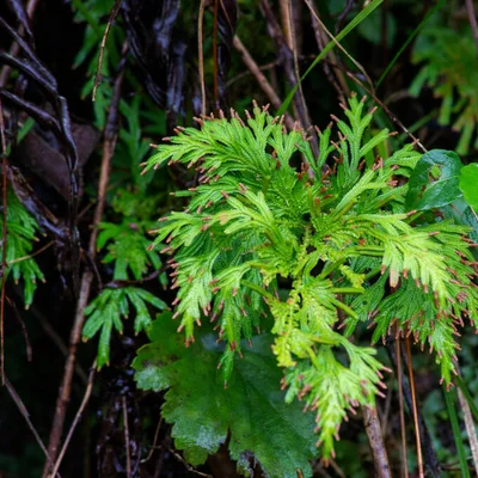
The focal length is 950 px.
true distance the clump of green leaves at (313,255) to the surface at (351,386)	0.064m
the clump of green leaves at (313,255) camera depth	0.424m
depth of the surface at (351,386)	0.393m
